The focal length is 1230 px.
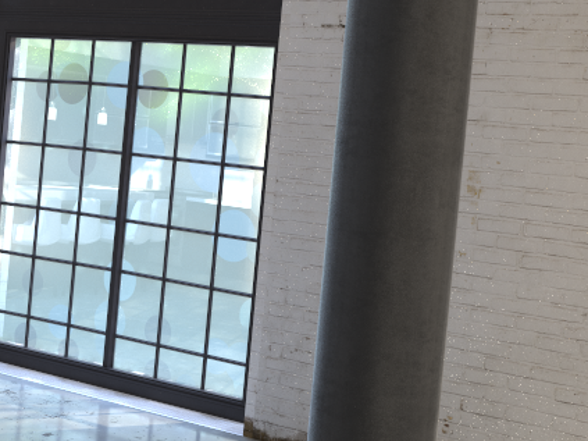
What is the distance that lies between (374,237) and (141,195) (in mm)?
3043

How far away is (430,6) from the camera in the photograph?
488 cm

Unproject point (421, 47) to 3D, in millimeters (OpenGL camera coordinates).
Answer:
(499, 679, -4893)

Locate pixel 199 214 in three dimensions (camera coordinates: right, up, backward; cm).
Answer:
(-57, 3, -748)

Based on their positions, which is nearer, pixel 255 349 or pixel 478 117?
pixel 478 117

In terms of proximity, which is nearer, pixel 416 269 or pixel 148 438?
pixel 416 269

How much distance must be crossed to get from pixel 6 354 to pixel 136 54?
222cm

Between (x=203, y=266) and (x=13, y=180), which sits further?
(x=13, y=180)

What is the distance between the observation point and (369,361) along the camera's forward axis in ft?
16.3

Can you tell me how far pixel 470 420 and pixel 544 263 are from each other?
870mm

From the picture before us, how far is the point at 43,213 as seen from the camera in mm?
8112

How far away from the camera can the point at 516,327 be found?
20.2ft

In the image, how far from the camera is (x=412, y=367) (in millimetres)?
4992

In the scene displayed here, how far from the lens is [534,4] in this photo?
609cm

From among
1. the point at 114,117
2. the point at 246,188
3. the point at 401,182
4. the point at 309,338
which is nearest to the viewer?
the point at 401,182

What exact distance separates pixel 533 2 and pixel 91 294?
343 centimetres

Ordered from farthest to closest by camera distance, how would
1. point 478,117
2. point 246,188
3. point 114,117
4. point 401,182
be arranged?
point 114,117 > point 246,188 > point 478,117 > point 401,182

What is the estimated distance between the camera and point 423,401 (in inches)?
198

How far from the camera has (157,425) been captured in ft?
22.8

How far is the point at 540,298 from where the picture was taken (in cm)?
610

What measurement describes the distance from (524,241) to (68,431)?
2.57 m

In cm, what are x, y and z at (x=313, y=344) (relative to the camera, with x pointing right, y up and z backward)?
(10, -66, -672)

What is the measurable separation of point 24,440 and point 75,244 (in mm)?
1926
